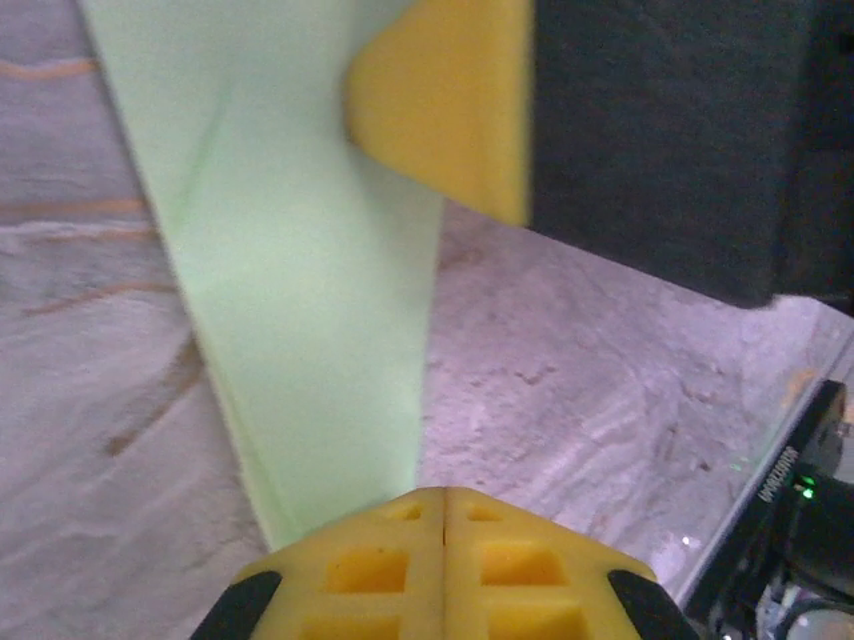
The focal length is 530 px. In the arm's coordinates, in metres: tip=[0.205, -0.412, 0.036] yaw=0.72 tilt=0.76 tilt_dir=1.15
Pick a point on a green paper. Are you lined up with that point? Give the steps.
Green paper: pixel (300, 246)
Where the gripper would land, going straight down: (376, 478)
Gap right in the image ≈ -0.015 m
Gap up in the image ≈ 0.048 m
Image right, in the arm's axes = (cos(yaw), sin(yaw)) = (cos(0.72), sin(0.72)) = (0.752, 0.659)
Image up, in the arm's axes = (-sin(yaw), cos(yaw)) = (-0.659, 0.752)
Move = gap right × image right + gap up × image up = -0.015 × (0.752, 0.659) + 0.048 × (-0.659, 0.752) = (-0.043, 0.026) m
Goal = tip + move = (0.205, -0.412) + (-0.043, 0.026) = (0.162, -0.386) m
Distance to move = √((-0.043)² + 0.026²) = 0.050 m
Lined up (within 0.02 m)? 0.050 ≥ 0.02, so no
